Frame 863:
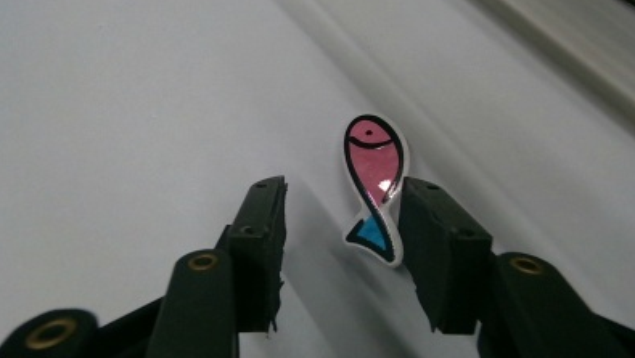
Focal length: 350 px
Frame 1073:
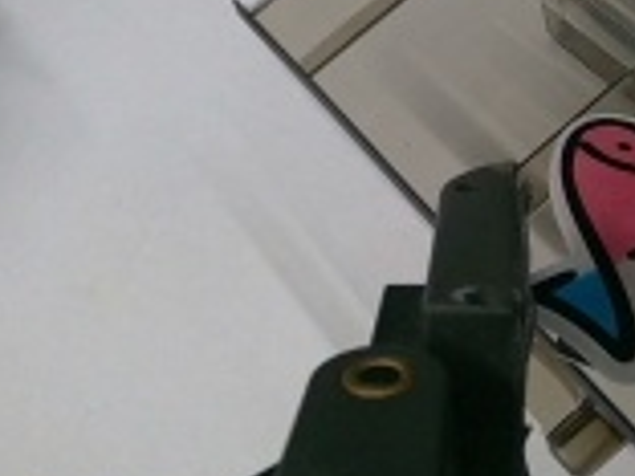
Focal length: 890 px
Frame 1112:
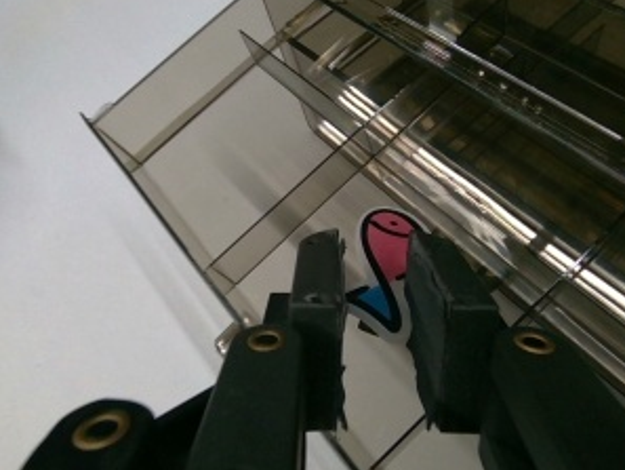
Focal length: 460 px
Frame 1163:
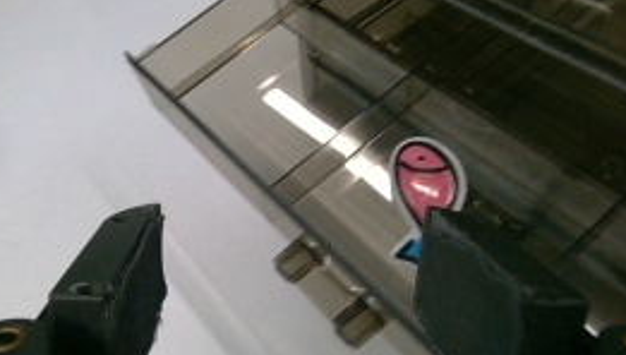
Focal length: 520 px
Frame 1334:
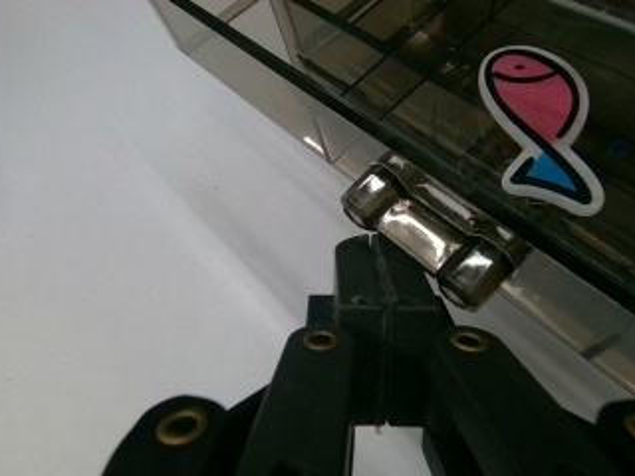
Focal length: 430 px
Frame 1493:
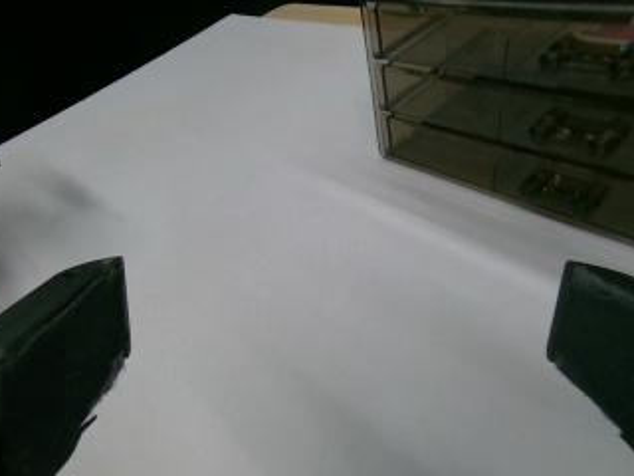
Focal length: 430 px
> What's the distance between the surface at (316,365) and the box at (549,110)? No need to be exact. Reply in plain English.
From the surface at (316,365) to the box at (549,110) it is 157 millimeters.
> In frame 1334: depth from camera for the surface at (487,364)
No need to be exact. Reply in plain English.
From where the picture was taken, the surface at (487,364) is about 64 millimeters away.
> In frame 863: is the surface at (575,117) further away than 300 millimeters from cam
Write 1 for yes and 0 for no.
0
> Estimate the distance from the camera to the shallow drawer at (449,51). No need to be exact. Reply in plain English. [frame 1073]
Along the camera's viewing axis, the shallow drawer at (449,51) is 302 millimeters out.
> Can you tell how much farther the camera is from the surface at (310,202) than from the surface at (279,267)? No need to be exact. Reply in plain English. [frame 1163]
Behind the surface at (279,267), at a greater camera distance, sits the surface at (310,202), by 107 millimeters.
